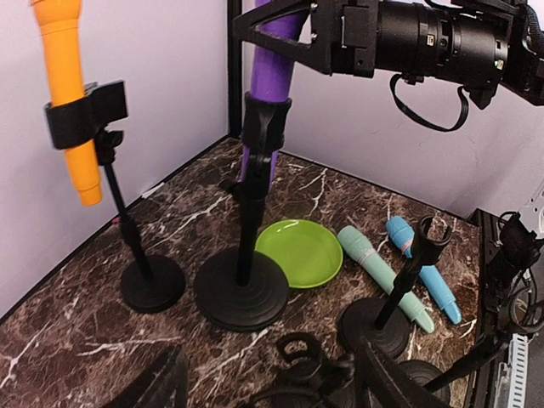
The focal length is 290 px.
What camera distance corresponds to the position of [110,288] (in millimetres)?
432

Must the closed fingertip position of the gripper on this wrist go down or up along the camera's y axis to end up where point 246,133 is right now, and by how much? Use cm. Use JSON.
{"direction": "up", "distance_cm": 11.5}

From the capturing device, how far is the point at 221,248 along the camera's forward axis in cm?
51.1

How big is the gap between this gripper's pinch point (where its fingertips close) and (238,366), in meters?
0.311

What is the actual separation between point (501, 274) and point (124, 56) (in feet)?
2.694

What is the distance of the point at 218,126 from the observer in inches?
32.04

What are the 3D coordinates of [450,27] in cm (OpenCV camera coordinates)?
(12.7, -12.1, 14.4)

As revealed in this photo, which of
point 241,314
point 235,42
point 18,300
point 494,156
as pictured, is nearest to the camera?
point 241,314

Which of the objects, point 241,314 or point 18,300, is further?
point 18,300

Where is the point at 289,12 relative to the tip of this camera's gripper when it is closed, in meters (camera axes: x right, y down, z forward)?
(0.015, -0.190, 0.082)

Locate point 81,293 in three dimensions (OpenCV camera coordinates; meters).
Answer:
(-0.315, 0.152, 0.417)

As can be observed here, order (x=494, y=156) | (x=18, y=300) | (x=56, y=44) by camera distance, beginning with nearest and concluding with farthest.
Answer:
1. (x=56, y=44)
2. (x=18, y=300)
3. (x=494, y=156)

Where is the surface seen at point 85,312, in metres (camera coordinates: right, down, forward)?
(-0.292, 0.175, 0.392)

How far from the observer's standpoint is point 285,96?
0.743ft

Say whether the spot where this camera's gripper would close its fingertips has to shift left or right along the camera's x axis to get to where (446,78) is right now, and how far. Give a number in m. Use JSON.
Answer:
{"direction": "right", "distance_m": 0.130}

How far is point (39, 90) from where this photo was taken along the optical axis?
0.335 meters

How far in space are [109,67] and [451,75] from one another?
51.8 cm

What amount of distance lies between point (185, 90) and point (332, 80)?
0.352 metres

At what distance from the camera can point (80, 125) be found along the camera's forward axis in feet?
0.696

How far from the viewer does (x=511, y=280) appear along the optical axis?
410mm

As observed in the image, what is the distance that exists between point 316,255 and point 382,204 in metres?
0.224

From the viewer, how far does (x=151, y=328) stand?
38.7 centimetres

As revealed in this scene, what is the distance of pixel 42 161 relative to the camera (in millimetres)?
385

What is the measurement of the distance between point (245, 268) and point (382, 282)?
0.248 metres

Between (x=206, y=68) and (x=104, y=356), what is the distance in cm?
65.8

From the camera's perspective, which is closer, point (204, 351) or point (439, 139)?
point (204, 351)
